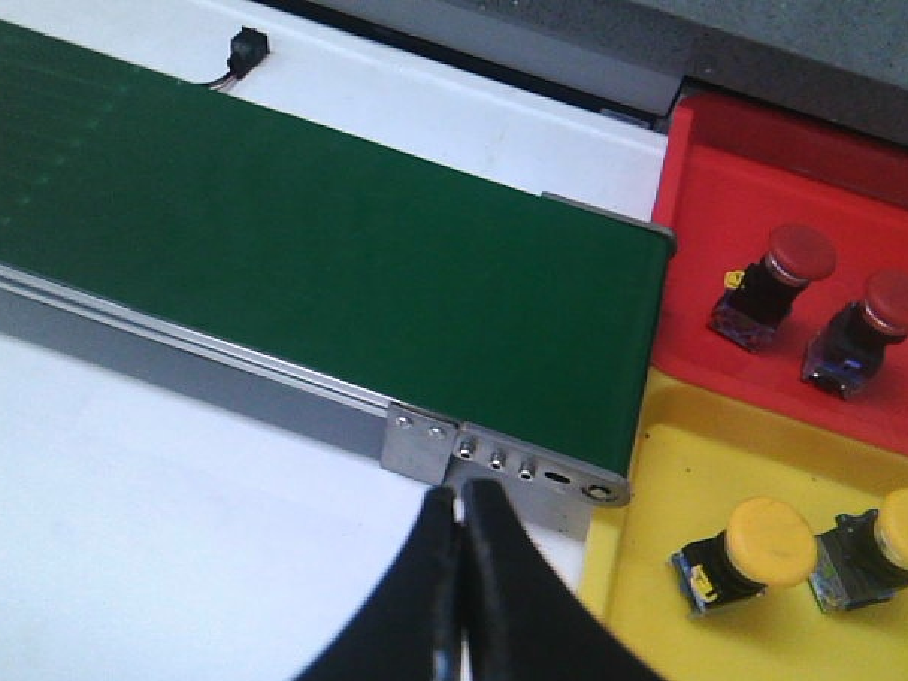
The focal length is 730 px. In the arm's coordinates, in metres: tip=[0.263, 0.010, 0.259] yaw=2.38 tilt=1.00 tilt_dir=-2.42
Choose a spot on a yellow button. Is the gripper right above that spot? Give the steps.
Yellow button: at (771, 544)
Where the gripper would land: below the image
Error right in the image: about 0.147 m
Error up in the image: about 0.069 m
Image right, in the arm's axes = (cos(yaw), sin(yaw)) = (cos(2.38), sin(2.38)) = (-0.724, 0.690)
Image up, in the arm's axes = (-sin(yaw), cos(yaw)) = (-0.690, -0.724)
Move = error right * image right + error up * image up = 0.147 * (-0.724, 0.690) + 0.069 * (-0.690, -0.724) = (-0.154, 0.051) m
Target = tip + move = (0.263, 0.010) + (-0.154, 0.051) = (0.109, 0.061) m
Distance to move = sqrt((-0.154)^2 + 0.051^2) = 0.162 m
Lined up (within 0.02 m)? 0.162 >= 0.02, so no
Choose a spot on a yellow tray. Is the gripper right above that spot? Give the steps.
Yellow tray: at (771, 656)
Where the gripper would land: below the image
Error right in the image: about 0.176 m
Error up in the image: about 0.045 m
Image right, in the arm's axes = (cos(yaw), sin(yaw)) = (cos(2.38), sin(2.38)) = (-0.724, 0.690)
Image up, in the arm's axes = (-sin(yaw), cos(yaw)) = (-0.690, -0.724)
Move = error right * image right + error up * image up = 0.176 * (-0.724, 0.690) + 0.045 * (-0.690, -0.724) = (-0.158, 0.089) m
Target = tip + move = (0.263, 0.010) + (-0.158, 0.089) = (0.105, 0.099) m
Distance to move = sqrt((-0.158)^2 + 0.089^2) = 0.181 m
Lined up (within 0.02 m)? 0.181 >= 0.02, so no
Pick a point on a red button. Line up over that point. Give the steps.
Red button: at (801, 250)
Where the gripper would land: below the image
Error right in the image: about 0.202 m
Error up in the image: about 0.230 m
Image right, in the arm's axes = (cos(yaw), sin(yaw)) = (cos(2.38), sin(2.38)) = (-0.724, 0.690)
Image up, in the arm's axes = (-sin(yaw), cos(yaw)) = (-0.690, -0.724)
Move = error right * image right + error up * image up = 0.202 * (-0.724, 0.690) + 0.230 * (-0.690, -0.724) = (-0.305, -0.027) m
Target = tip + move = (0.263, 0.010) + (-0.305, -0.027) = (-0.042, -0.017) m
Distance to move = sqrt((-0.305)^2 + (-0.027)^2) = 0.306 m
Lined up before the move (within 0.02 m)? 0.306 >= 0.02, so no
